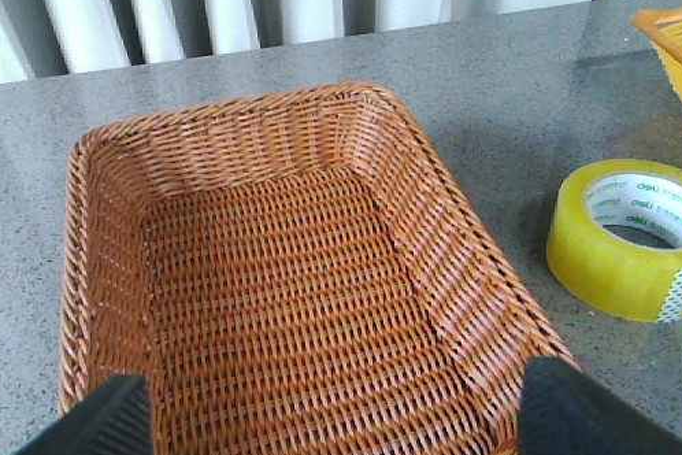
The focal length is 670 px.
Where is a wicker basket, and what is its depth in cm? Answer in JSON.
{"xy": [278, 252], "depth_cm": 46.9}
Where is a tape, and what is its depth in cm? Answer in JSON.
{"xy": [634, 281], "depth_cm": 41.5}
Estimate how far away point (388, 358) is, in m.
0.40
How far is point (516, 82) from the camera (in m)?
0.66
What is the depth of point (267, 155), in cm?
52.4
